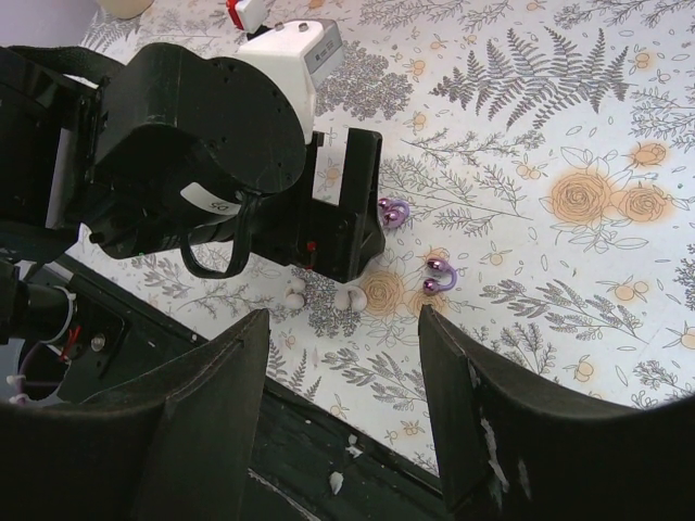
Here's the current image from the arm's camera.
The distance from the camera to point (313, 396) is thirty-six centimetres.
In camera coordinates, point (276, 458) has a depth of thirty-six centimetres.
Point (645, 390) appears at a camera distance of twenty-eight centimetres.
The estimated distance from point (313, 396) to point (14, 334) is thirty-three centimetres.
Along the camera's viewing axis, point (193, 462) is eight centimetres out.
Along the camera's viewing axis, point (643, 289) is twenty-nine centimetres out.
